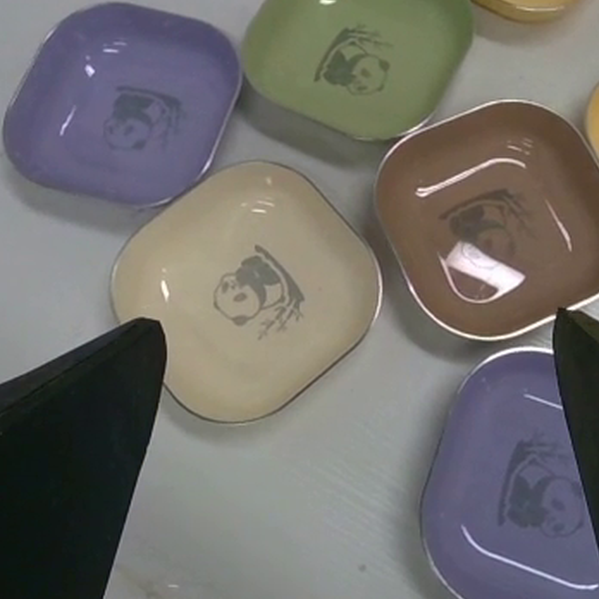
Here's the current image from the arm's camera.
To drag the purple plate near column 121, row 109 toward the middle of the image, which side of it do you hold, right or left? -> right
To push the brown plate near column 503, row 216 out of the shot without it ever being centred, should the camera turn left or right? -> left
